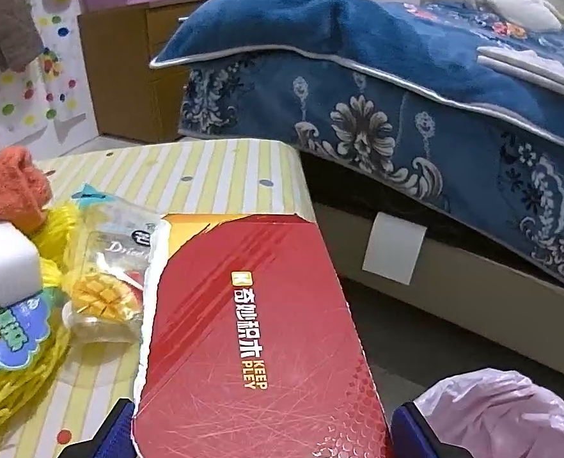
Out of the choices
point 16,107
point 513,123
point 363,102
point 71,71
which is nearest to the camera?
point 513,123

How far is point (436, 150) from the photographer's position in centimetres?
46.9

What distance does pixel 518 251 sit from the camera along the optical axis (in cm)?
47.2

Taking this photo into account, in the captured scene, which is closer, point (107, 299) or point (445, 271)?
point (107, 299)

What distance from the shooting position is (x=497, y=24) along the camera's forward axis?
1.478 m

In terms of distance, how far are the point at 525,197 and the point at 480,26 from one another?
154.7 centimetres

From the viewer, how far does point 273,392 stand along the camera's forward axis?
111 millimetres

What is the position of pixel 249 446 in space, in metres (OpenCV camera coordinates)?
(-0.009, 0.059, 0.096)

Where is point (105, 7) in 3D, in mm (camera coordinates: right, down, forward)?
(-662, -913, 1271)

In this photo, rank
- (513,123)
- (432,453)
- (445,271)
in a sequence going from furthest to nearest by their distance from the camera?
(445,271) → (513,123) → (432,453)

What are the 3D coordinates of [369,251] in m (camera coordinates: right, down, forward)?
(0.137, 0.033, 0.607)

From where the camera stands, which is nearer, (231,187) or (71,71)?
(231,187)

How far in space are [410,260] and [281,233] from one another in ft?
1.495

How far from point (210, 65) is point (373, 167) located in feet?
0.952

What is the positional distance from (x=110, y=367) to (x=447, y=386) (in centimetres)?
33.3

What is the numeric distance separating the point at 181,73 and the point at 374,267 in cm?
118.2

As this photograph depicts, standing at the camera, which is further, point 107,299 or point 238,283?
point 107,299

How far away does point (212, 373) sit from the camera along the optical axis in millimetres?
114

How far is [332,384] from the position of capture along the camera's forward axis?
0.379ft

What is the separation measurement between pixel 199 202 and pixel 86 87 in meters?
1.522

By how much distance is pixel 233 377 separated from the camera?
0.114m

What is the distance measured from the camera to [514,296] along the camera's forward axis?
528mm

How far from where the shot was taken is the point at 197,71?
0.637 m
